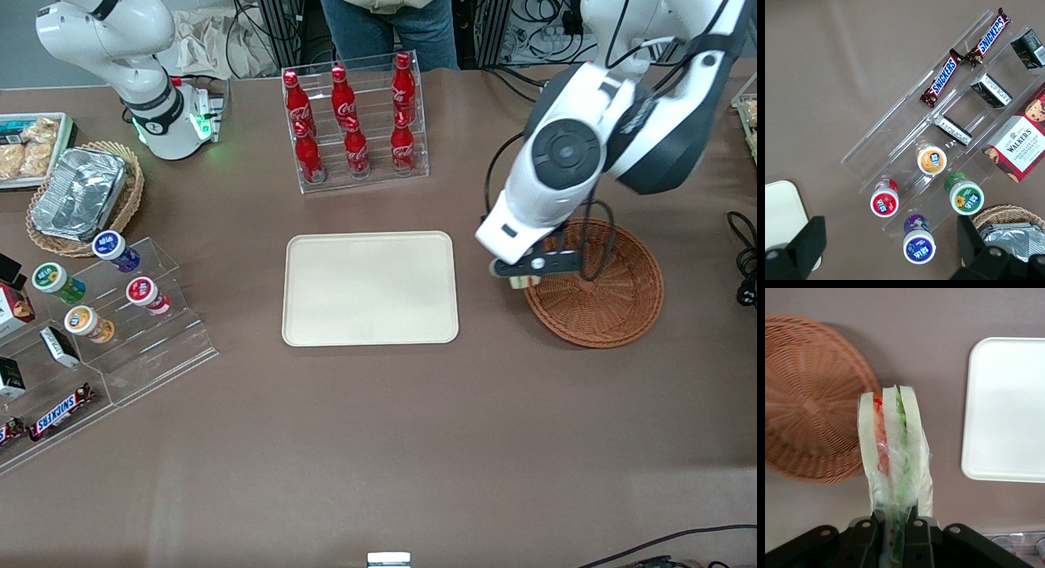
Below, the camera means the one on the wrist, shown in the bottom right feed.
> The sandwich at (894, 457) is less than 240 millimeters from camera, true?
yes
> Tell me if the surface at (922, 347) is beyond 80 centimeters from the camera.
no
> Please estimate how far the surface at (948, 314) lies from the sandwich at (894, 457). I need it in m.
0.295 meters or so.
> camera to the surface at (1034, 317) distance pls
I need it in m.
I'd say 0.334 meters.
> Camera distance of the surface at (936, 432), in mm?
The surface at (936, 432) sits about 433 millimeters away.
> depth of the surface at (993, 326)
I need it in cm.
About 34.8 centimeters.
